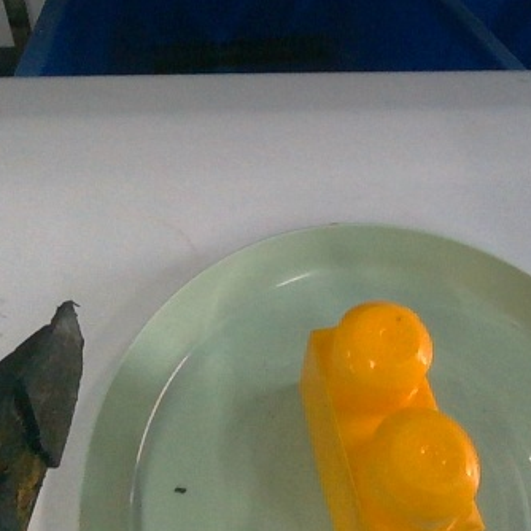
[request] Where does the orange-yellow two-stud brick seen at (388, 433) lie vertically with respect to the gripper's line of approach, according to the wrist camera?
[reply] Target offset 2.2 inches down.
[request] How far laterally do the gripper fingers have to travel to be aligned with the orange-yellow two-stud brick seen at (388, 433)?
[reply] Roughly 0.6 inches right for the orange-yellow two-stud brick seen at (388, 433).
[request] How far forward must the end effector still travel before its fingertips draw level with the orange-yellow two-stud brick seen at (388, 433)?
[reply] Roughly 1.3 inches.
